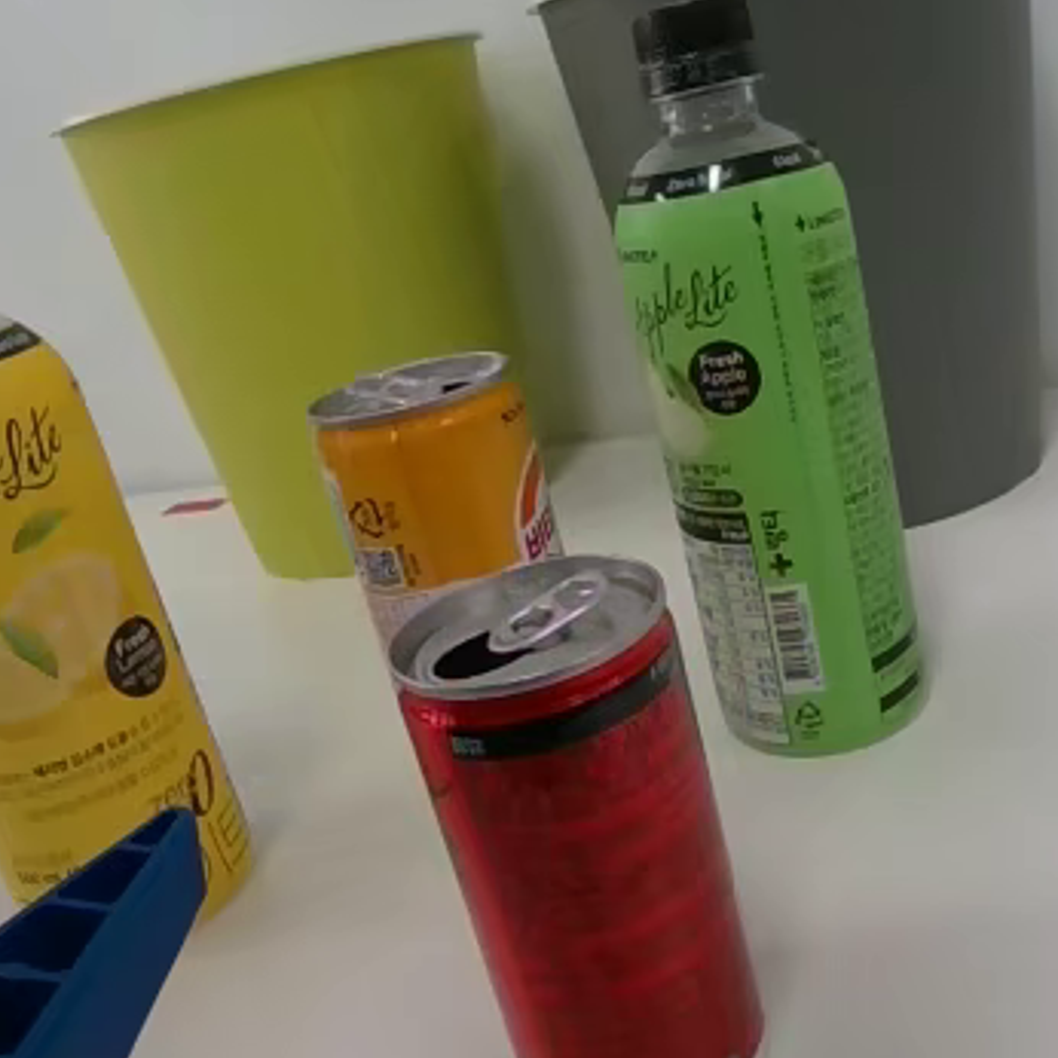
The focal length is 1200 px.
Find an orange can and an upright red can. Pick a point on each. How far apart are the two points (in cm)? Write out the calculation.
Orange can: pixel (444, 481), depth ≈ 28.4 cm
Upright red can: pixel (582, 845), depth ≈ 20.8 cm
Offset across the image ≈ 7.3 cm
Depth offset = 28.4 - 20.8 = 7.6 cm
Total distance = √(offset across the image² + depth offset²) = √(7.3² + 7.6²) = 10.5 cm
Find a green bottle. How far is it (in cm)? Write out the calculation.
Pixel: (769, 435)
Edge pixels: (652, 396), (875, 355)
Size in pixels = √((875 - 652)² + (396 - 355)²) = 227 px
Physical size ≈ 6.1 cm
Distance = focal length × physical size / size in pixels = 1200 × 6.1 / 227 = 32.2 cm
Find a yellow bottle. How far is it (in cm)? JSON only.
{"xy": [41, 616], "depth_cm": 29.5}
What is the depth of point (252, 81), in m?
0.482
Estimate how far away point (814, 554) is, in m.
0.323
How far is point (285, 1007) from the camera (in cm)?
29.5
